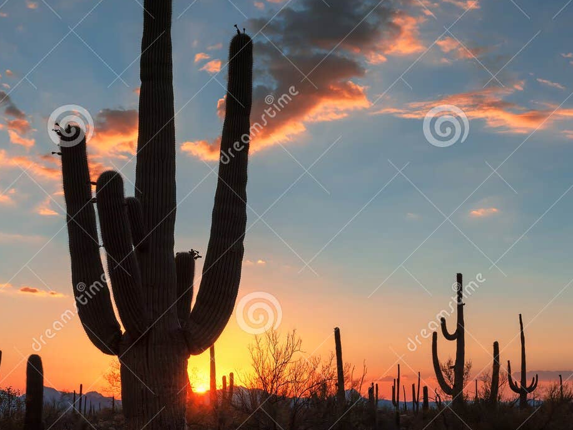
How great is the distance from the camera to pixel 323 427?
54.7 feet

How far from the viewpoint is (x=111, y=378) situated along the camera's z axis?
82.7 ft

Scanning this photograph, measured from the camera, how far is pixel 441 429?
54.7 feet

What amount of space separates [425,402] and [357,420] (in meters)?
14.3

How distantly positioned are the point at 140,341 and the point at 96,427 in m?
14.7

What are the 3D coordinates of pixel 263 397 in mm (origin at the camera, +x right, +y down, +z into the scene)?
(-525, 4245, 17167)

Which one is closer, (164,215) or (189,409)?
(164,215)

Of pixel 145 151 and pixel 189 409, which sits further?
pixel 189 409

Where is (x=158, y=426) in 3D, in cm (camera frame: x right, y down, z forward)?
(-155, 257, 906)

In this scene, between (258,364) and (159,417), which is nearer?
(159,417)

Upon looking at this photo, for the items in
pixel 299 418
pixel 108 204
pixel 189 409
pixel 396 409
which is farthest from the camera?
pixel 396 409

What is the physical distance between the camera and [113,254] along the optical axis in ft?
29.1

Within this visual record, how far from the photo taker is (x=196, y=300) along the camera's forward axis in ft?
32.7

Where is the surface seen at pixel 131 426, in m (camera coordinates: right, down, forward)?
(-1.89, 2.59, 9.16)

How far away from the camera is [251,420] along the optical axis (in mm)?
16489

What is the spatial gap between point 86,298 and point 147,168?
1.87 metres

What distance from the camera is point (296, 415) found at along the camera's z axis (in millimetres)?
16121

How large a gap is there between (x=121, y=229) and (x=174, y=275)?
1.22 metres

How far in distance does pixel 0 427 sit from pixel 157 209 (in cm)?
1001

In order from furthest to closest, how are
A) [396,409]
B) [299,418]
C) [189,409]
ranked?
[396,409] > [189,409] > [299,418]

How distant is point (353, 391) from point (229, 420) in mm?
6240

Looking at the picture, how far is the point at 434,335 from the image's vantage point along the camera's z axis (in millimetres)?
27341

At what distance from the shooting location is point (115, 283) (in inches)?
358
